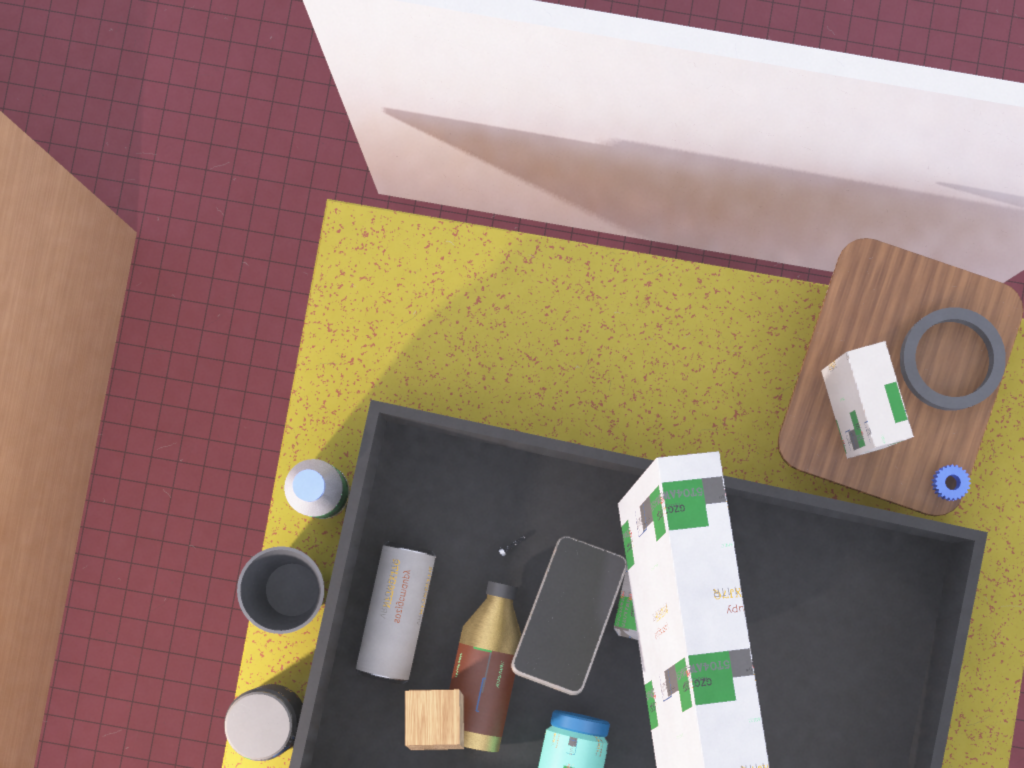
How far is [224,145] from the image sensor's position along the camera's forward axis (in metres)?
2.870

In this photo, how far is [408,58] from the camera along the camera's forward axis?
2.066 m

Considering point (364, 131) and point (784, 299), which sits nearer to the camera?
point (784, 299)

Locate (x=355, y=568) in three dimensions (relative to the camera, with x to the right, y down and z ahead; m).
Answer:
(-0.157, 0.185, 2.207)

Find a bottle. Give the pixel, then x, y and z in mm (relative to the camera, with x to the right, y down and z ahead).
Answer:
(317, 489), at (-183, 99, 2075)

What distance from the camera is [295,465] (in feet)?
6.956

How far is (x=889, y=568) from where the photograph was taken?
220.3 centimetres

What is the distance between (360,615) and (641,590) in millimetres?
308

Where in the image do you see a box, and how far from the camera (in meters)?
(866, 400), 1.975 meters

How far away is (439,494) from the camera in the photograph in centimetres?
221.3

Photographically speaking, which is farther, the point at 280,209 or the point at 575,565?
the point at 280,209

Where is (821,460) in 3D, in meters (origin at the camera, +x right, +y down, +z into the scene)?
(0.301, 0.075, 2.144)

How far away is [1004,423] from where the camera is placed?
2218 millimetres

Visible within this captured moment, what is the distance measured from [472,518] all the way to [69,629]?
0.821 m

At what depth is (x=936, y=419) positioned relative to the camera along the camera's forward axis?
2.147 m

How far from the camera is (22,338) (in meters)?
2.364

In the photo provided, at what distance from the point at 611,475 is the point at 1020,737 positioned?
34.28 inches

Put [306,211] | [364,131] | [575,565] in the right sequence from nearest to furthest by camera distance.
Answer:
[575,565] → [364,131] → [306,211]

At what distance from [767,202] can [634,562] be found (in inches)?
21.78
